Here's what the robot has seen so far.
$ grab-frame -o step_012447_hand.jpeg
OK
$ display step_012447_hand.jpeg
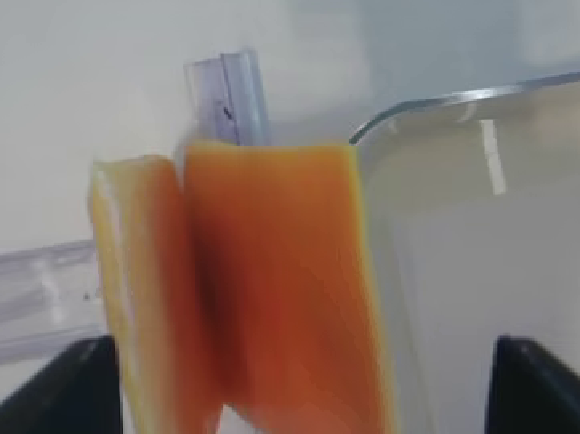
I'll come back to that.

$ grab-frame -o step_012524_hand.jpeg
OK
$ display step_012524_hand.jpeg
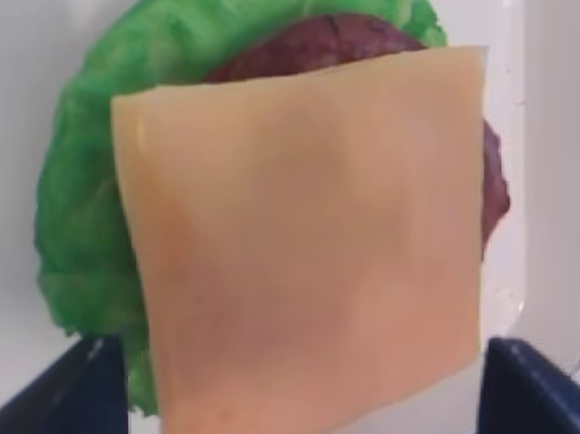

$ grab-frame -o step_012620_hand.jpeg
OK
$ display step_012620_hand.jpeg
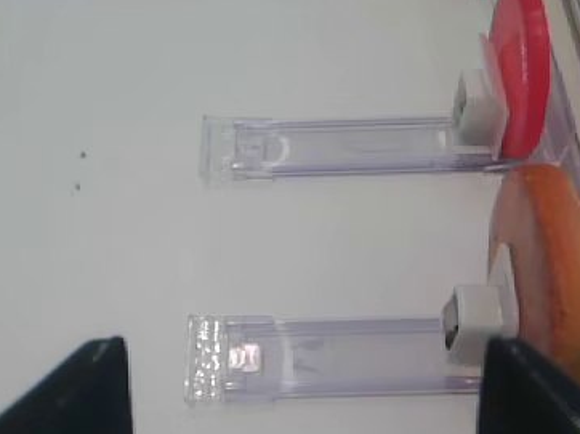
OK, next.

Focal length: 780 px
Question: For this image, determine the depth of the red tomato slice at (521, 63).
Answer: The image puts the red tomato slice at (521, 63) at a depth of 33.2 cm.

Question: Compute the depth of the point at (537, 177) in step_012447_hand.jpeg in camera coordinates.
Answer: The image puts the point at (537, 177) in step_012447_hand.jpeg at a depth of 25.1 cm.

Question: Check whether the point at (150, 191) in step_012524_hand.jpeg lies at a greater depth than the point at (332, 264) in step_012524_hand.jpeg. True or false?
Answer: false

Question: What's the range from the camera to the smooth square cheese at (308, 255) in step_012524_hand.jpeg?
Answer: The smooth square cheese at (308, 255) in step_012524_hand.jpeg lies at roughly 15.9 cm from the camera.

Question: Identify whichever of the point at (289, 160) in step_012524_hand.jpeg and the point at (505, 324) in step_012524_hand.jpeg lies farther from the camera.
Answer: Comparing the point at (505, 324) in step_012524_hand.jpeg and the point at (289, 160) in step_012524_hand.jpeg, the more distant object is the point at (505, 324) in step_012524_hand.jpeg.

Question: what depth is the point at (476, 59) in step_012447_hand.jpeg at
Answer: The depth of the point at (476, 59) in step_012447_hand.jpeg is 24.4 cm.

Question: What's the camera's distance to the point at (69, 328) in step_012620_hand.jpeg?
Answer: The z-distance from the camera to the point at (69, 328) in step_012620_hand.jpeg is 34.7 cm.

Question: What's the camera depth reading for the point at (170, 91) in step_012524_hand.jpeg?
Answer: The camera sees the point at (170, 91) in step_012524_hand.jpeg at a depth of 13.9 cm.

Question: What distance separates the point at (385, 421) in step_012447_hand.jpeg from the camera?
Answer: The point at (385, 421) in step_012447_hand.jpeg appears at a camera distance of 18.0 cm.

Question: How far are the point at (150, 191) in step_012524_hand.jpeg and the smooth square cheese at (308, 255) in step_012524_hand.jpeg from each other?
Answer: The distance separating the point at (150, 191) in step_012524_hand.jpeg and the smooth square cheese at (308, 255) in step_012524_hand.jpeg is roughly 3.7 cm.

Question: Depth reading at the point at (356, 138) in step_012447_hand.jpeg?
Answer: From where the picture was taken, the point at (356, 138) in step_012447_hand.jpeg is about 24.1 cm away.

